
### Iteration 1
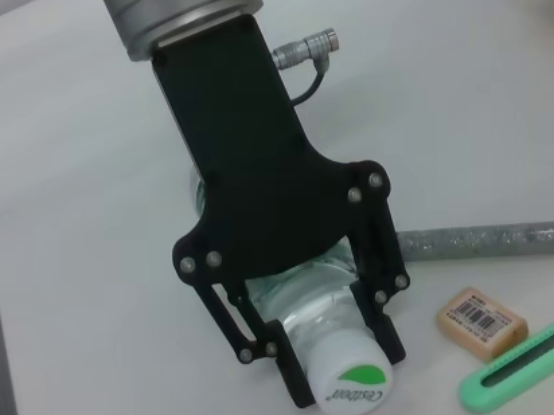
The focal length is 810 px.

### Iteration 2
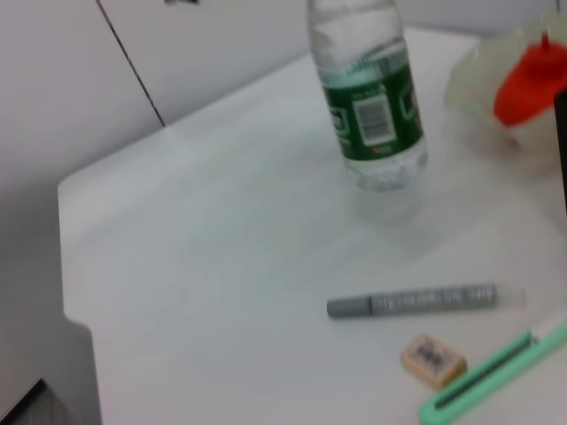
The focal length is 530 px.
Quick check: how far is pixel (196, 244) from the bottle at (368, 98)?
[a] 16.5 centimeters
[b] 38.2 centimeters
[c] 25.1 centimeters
c

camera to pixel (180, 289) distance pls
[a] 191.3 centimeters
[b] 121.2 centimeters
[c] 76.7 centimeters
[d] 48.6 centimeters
d

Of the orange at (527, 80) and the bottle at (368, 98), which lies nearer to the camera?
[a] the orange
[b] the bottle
b

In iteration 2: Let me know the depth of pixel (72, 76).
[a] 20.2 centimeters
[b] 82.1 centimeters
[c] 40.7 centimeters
b

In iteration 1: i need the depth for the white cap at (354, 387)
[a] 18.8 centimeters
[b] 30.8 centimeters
b

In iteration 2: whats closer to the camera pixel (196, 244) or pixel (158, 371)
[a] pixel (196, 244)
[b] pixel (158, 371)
b

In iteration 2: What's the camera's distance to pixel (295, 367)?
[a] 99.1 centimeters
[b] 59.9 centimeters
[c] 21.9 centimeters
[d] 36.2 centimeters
d

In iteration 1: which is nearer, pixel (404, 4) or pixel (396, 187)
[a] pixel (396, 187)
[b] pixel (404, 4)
a

